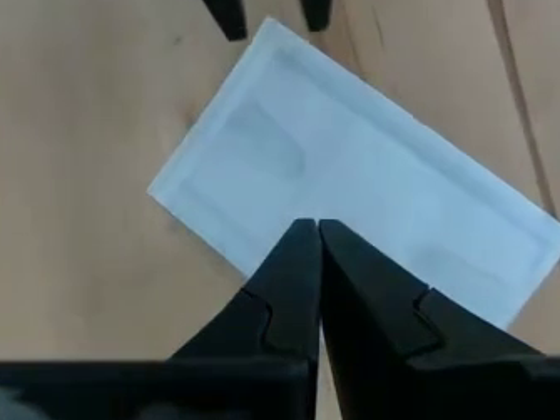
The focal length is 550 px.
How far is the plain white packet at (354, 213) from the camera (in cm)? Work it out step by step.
Actual size ~ 8.9 cm
Edge pixels: (205, 108), (509, 322)
Size in the image = sqrt((509 - 205)**2 + (322 - 108)**2) = 372 px
Distance = focal length * actual size / size in the image = 550 * 8.9 / 372 = 13.2 cm
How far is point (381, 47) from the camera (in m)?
0.134
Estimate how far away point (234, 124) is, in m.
0.138
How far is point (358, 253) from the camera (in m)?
0.088
